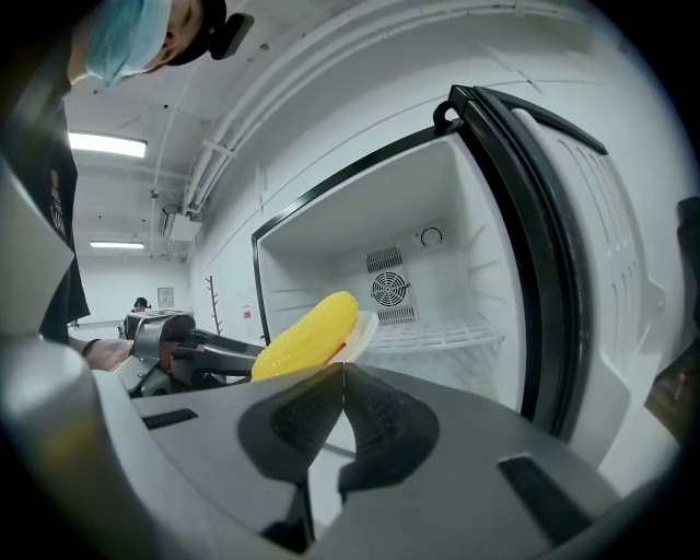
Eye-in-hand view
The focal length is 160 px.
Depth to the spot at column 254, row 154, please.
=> Close to 1577 mm.
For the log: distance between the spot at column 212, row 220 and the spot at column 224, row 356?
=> Roughly 3191 mm in a straight line.
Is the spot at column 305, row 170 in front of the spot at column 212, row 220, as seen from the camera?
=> yes
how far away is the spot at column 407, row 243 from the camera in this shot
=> It's 361 mm away.
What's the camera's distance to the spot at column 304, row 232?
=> 313 mm or so.
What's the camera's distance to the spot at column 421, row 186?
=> The spot at column 421, row 186 sits about 217 mm away.
